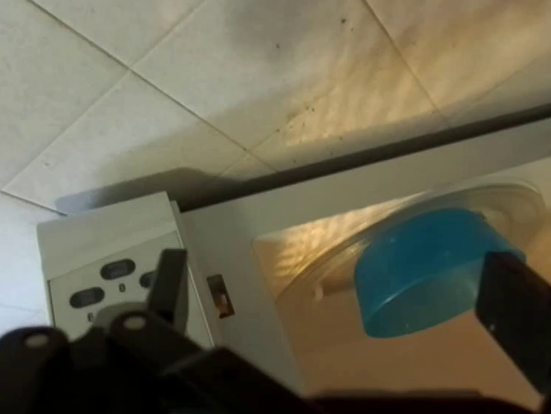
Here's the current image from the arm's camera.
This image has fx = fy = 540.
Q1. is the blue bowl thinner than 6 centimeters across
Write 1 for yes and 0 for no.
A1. 0

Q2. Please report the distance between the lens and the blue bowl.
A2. Approximately 33.9 centimeters.

